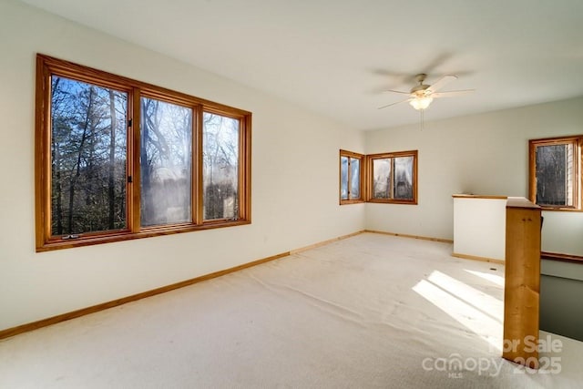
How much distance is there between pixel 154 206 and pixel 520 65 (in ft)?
16.1

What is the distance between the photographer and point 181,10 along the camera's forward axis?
2195 millimetres

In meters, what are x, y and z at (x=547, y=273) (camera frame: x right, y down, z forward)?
(4.01, 1.24, 3.88)

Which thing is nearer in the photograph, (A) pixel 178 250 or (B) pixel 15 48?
(B) pixel 15 48

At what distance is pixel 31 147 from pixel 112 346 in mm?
1810

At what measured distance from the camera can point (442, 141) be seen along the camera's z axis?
18.6 feet

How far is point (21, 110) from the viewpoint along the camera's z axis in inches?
81.6

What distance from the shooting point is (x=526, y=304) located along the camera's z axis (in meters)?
1.70

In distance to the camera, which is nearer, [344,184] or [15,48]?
[15,48]

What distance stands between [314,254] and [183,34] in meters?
3.77

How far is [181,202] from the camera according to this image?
3211 mm

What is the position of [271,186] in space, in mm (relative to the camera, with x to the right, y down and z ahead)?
(-348, -139, 4191)

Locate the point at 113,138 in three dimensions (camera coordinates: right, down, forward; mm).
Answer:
(-1916, -608, 2658)

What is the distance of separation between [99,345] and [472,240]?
5308mm

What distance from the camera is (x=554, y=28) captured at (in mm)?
2406

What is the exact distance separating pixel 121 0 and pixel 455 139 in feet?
20.1

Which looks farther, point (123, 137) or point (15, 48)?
point (123, 137)

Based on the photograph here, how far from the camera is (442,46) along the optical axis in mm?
2721

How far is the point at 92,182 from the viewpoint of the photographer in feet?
8.32

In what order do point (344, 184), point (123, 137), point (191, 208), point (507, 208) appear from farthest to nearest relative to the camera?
point (344, 184) > point (191, 208) > point (123, 137) > point (507, 208)

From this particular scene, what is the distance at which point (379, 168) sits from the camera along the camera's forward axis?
675cm

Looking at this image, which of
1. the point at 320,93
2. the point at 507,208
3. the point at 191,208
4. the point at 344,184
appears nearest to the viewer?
the point at 507,208

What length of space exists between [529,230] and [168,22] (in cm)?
347
